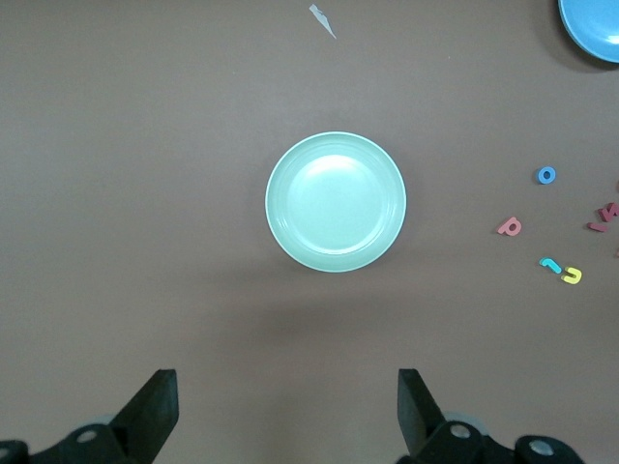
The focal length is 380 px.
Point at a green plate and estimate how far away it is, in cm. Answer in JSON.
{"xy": [337, 200], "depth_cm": 54.4}
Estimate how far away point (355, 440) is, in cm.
61.0
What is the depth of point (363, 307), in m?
0.58
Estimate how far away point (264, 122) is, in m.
0.53
